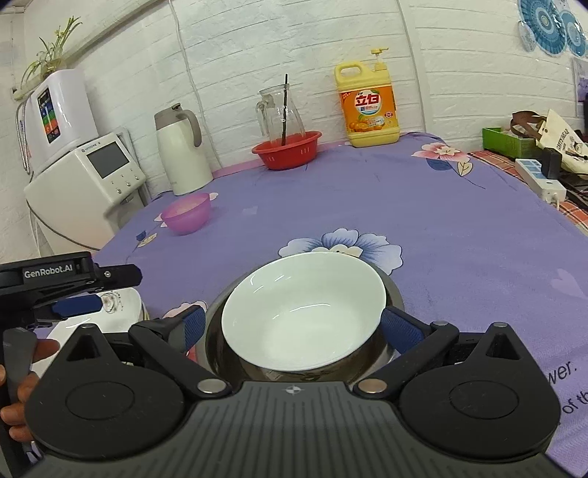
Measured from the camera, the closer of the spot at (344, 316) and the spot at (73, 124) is the spot at (344, 316).
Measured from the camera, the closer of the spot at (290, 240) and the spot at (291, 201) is the spot at (290, 240).
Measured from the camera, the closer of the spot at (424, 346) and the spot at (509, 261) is the spot at (424, 346).
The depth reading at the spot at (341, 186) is 46.7 centimeters.
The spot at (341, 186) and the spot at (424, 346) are 41.6 centimeters apart.
